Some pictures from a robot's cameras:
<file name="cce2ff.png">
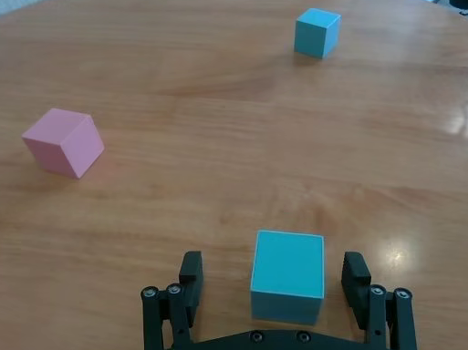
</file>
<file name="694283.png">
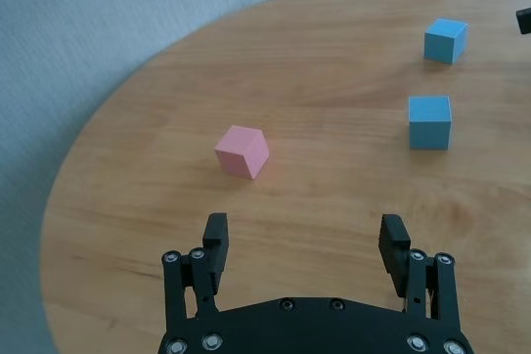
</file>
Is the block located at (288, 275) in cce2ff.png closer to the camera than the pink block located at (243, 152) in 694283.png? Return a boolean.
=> True
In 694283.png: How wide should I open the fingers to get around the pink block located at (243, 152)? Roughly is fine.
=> 2 in
